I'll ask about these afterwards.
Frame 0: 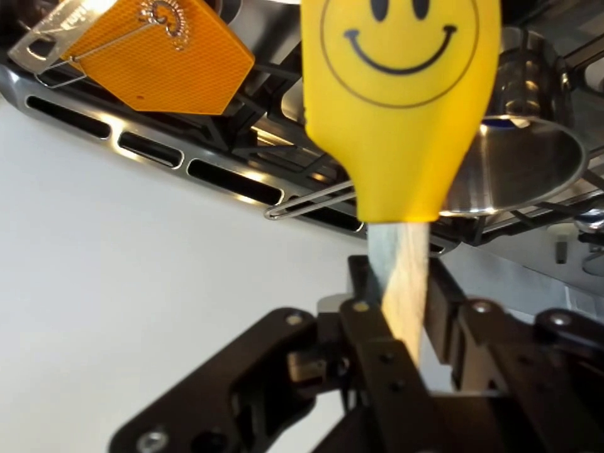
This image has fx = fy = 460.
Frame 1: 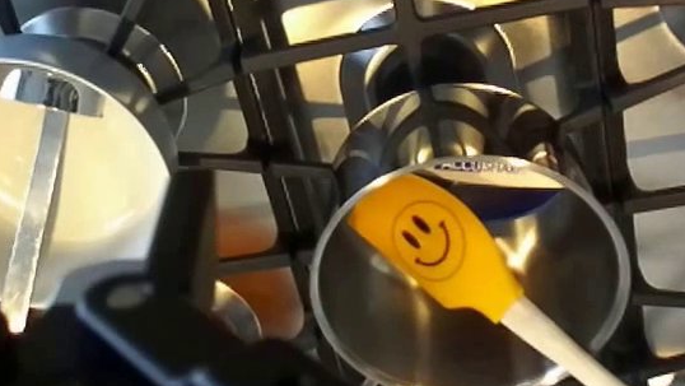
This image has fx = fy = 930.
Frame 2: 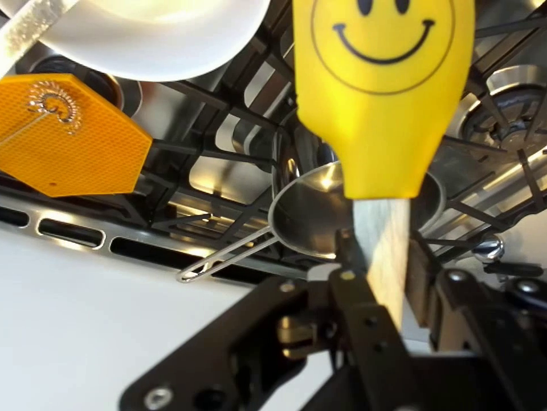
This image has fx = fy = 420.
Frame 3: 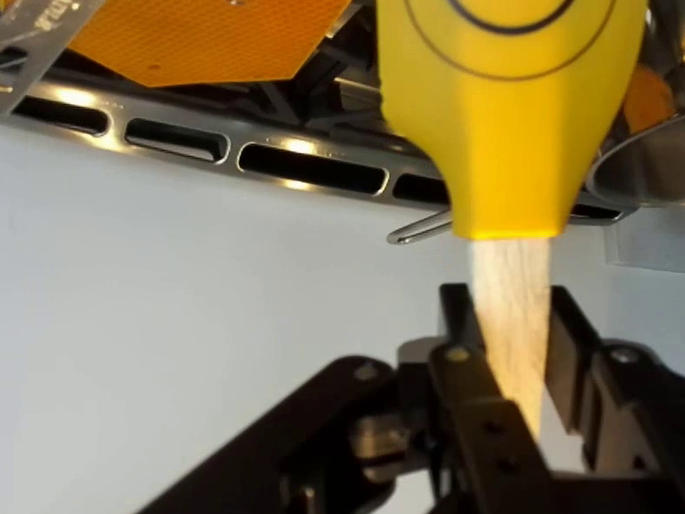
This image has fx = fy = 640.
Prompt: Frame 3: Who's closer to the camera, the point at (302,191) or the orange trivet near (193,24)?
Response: The orange trivet near (193,24).

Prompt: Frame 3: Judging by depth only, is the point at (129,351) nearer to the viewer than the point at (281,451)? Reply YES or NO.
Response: NO.

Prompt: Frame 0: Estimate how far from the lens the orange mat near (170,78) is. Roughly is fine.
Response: ~459 millimetres.

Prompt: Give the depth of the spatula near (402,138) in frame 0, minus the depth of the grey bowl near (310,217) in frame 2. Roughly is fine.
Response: -301 millimetres.

